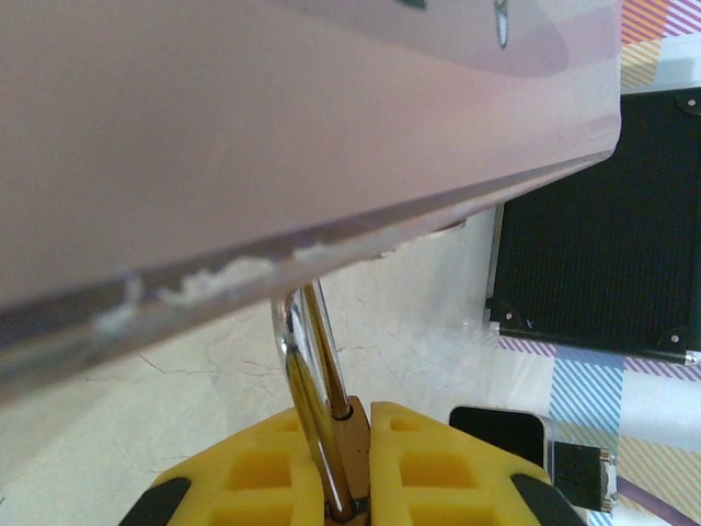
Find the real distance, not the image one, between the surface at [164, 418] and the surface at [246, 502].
96 millimetres

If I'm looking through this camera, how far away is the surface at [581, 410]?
603 millimetres

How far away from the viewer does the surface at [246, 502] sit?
58 millimetres

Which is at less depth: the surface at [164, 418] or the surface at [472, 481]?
The surface at [472, 481]

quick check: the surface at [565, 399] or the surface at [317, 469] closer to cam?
The surface at [317, 469]

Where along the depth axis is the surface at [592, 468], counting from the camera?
166 millimetres

